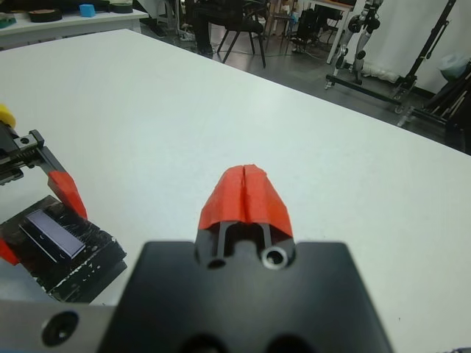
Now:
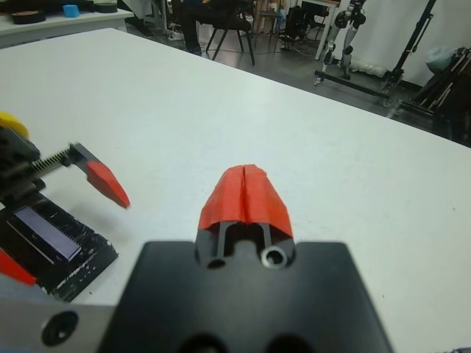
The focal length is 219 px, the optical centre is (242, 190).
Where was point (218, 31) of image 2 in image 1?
[230, 32]
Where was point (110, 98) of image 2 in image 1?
[120, 98]
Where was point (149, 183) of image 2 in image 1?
[154, 184]
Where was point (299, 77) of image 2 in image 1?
[310, 80]
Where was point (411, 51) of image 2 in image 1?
[425, 57]
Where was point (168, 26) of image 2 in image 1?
[180, 26]
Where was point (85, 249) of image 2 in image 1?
[88, 246]
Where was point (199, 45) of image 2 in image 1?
[210, 46]
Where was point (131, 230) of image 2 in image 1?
[134, 229]
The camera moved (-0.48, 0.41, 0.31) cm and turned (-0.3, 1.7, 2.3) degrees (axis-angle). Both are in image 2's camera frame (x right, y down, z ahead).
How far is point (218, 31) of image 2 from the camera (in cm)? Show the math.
Same point in image 1: (230, 32)
Lens distortion: small
Without the rotation = (230, 32) rotated by (0.3, -1.7, -2.3) degrees = (217, 31)
Parallax in x = 217 - 218 = -1 px, too small to triangulate
Depth by eye ≈ 278.7 cm
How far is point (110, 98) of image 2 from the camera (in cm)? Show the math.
Same point in image 1: (120, 98)
Lens distortion: small
Without the rotation = (120, 98) rotated by (0.3, -1.7, -2.3) degrees = (107, 100)
Parallax in x = 107 - 110 = -3 px, too small to triangulate
Depth by eye ≈ 42.7 cm
